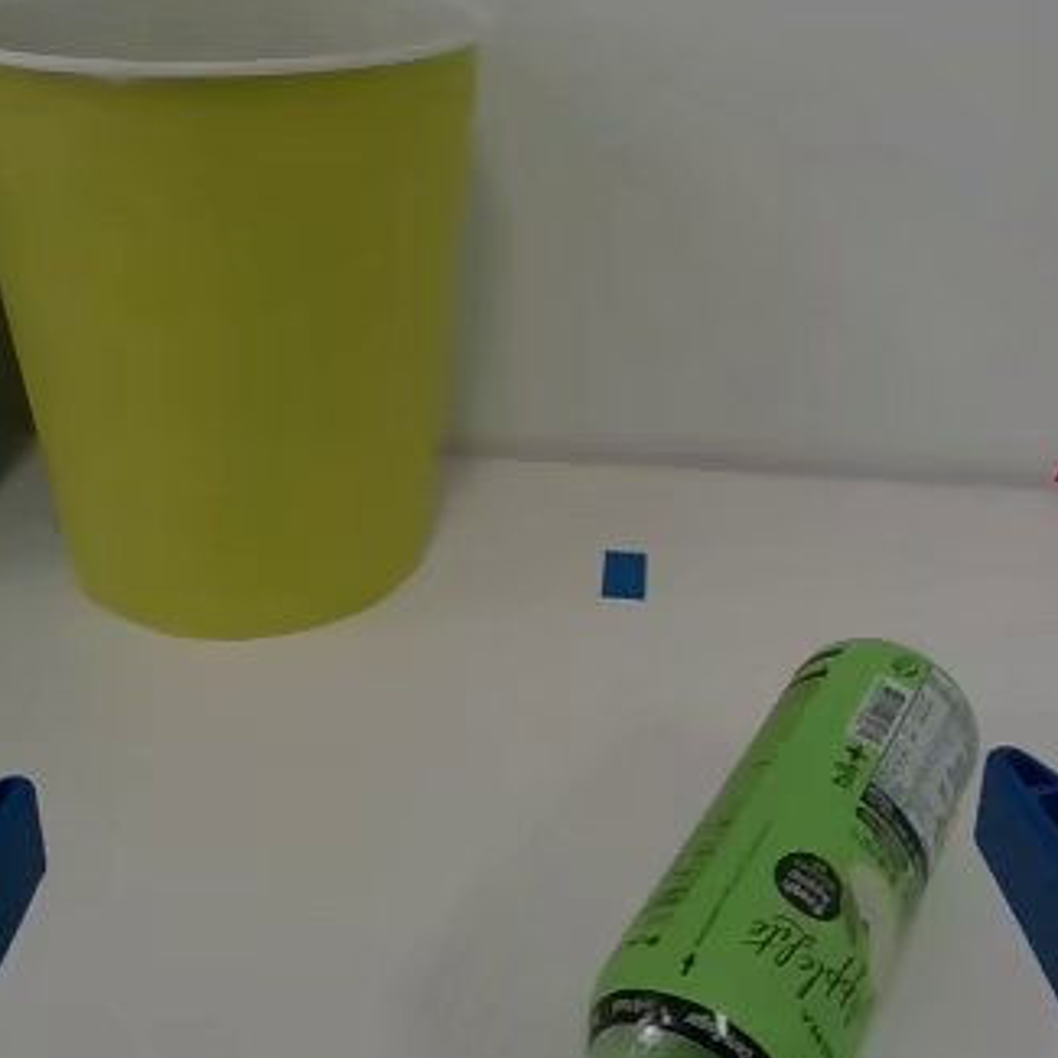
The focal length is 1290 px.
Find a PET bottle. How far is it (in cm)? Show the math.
Position in the image: (795, 922)
Edges: (638, 913), (870, 1017)
Apparent size = √((870 − 638)² + (1017 − 913)²) = 254 px
Real size ≈ 6.1 cm
Distance = focal length × real size / apparent size = 1290 × 6.1 / 254 = 31.0 cm
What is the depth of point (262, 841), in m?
0.411
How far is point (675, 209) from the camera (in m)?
0.588
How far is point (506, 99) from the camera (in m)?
0.571
